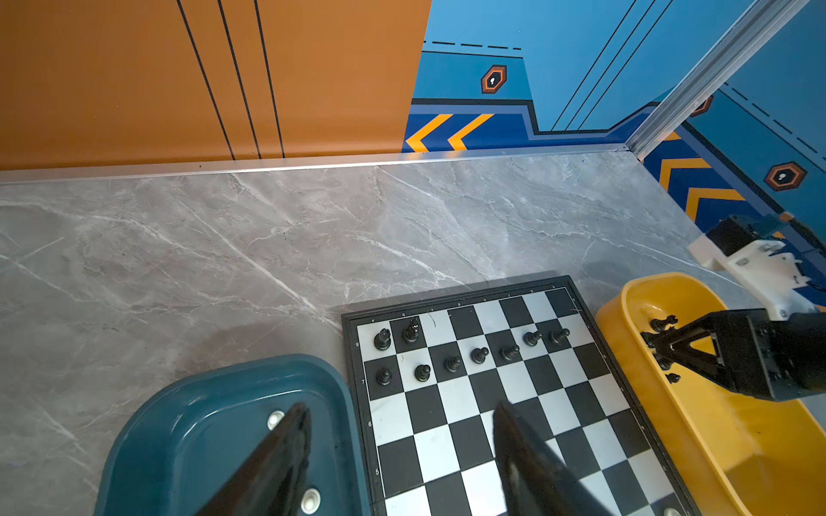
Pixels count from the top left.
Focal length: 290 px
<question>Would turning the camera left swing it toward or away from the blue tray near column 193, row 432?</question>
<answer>Toward.</answer>
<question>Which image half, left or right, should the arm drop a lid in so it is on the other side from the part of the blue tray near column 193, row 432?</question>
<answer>Right.</answer>
